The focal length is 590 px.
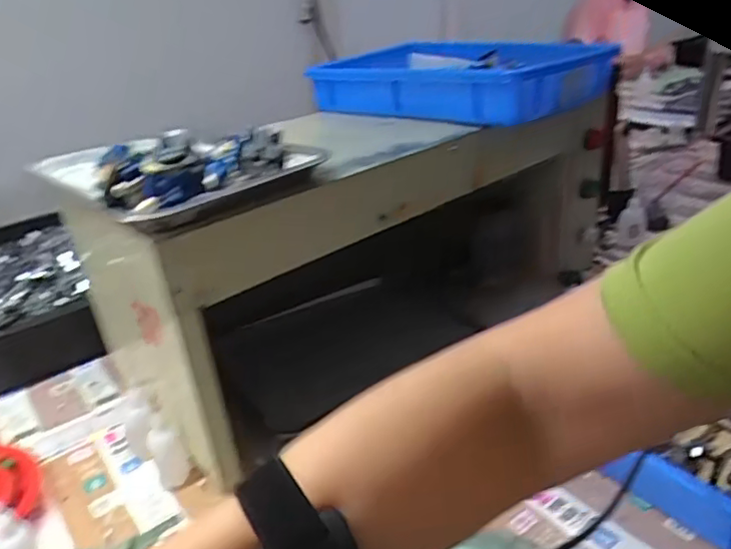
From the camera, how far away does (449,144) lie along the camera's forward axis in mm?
631

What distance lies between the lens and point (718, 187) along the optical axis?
1172mm

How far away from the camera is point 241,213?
49.9 cm

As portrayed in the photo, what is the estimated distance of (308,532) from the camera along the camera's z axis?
8.04 inches

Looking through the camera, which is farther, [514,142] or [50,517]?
[514,142]

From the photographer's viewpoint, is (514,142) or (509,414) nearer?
(509,414)

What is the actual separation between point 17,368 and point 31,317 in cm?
6.9

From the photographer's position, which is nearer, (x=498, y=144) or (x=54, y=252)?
(x=498, y=144)

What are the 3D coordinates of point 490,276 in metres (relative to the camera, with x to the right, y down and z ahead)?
(0.176, 0.002, 0.829)

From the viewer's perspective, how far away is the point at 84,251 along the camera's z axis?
827 mm

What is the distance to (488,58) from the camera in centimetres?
79.0

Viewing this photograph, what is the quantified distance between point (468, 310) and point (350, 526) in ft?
2.112

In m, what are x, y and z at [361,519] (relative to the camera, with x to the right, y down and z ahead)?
(-0.001, 0.088, 0.211)

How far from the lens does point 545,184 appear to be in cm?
80.2

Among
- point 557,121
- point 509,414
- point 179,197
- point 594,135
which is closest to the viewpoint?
point 509,414

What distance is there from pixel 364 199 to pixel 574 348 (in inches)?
14.50

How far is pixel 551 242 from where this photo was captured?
857mm

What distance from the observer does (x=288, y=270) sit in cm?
53.6

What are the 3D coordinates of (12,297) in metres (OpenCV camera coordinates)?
(-0.466, 0.030, 0.774)

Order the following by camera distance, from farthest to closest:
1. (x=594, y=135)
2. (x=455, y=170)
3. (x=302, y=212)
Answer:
(x=594, y=135) > (x=455, y=170) > (x=302, y=212)

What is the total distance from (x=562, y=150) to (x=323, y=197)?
15.58 inches

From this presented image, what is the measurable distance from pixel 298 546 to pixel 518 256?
687mm

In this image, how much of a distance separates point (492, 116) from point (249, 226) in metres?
0.301
